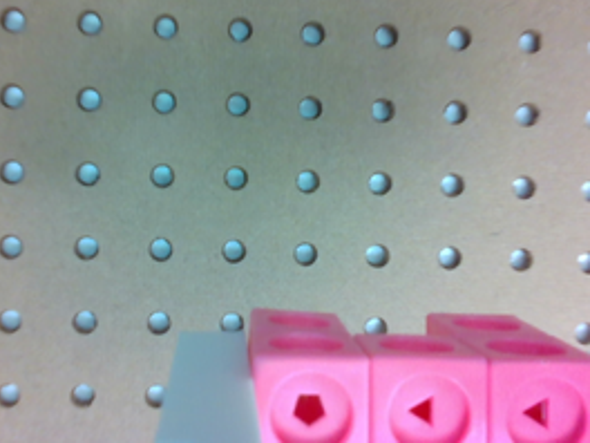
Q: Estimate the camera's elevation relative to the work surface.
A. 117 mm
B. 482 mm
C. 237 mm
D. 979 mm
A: C
